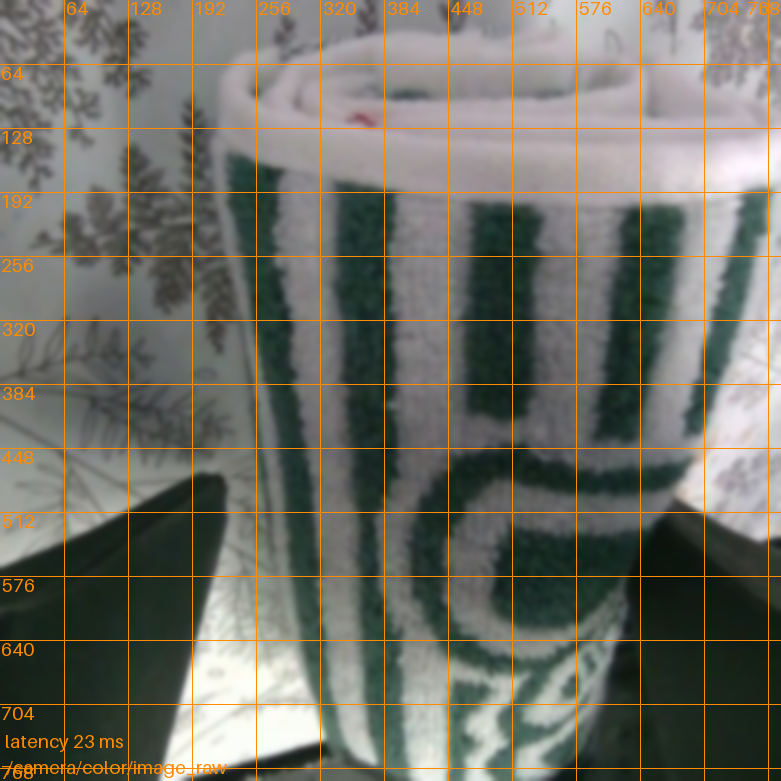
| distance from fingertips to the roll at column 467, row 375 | 7 cm |
